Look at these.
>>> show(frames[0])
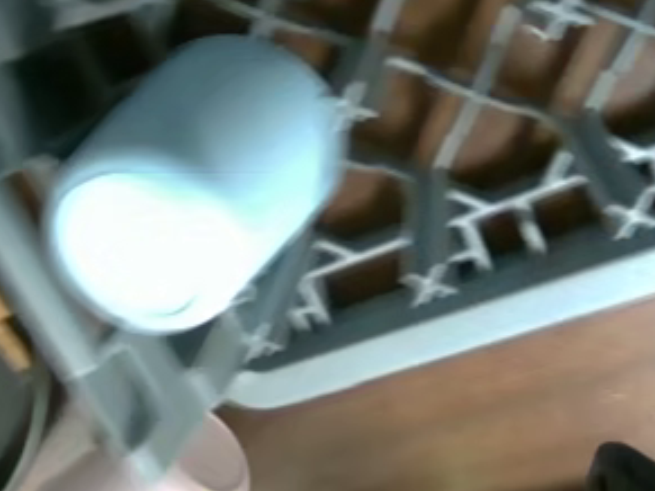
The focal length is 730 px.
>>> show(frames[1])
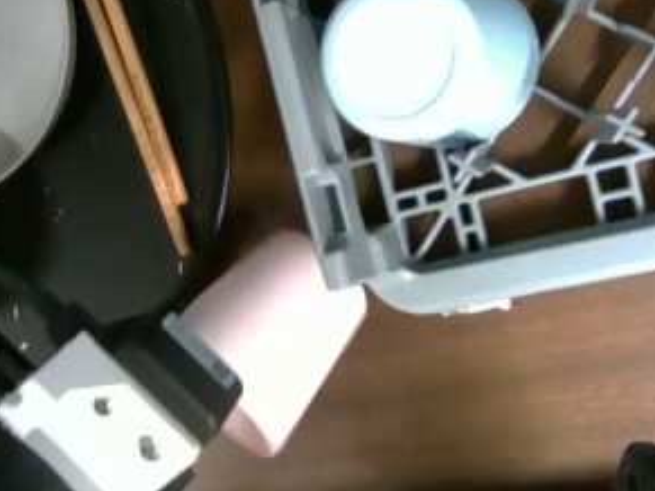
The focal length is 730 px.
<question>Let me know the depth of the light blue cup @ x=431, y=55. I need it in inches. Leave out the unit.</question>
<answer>9.5</answer>
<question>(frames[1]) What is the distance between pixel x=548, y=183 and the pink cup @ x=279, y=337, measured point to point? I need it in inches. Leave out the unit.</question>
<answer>5.5</answer>
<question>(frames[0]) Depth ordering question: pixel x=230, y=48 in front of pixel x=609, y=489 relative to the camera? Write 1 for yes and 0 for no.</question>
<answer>0</answer>
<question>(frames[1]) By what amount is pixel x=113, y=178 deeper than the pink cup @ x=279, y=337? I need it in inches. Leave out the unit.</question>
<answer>3.7</answer>
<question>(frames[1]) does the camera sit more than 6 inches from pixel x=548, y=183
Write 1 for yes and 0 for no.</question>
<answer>1</answer>
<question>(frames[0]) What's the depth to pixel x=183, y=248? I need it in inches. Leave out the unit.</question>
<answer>7.3</answer>
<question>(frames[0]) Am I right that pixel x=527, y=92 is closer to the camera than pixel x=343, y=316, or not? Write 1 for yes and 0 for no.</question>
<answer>1</answer>
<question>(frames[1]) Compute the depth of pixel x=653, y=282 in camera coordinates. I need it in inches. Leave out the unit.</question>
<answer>13.4</answer>
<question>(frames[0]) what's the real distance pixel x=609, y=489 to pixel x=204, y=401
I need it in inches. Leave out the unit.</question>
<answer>7.4</answer>
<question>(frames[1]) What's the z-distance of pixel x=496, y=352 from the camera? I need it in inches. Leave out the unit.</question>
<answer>14.4</answer>
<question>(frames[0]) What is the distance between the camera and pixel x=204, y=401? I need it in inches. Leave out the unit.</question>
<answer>10.4</answer>
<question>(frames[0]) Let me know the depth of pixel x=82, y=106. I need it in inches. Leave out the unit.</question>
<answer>10.1</answer>
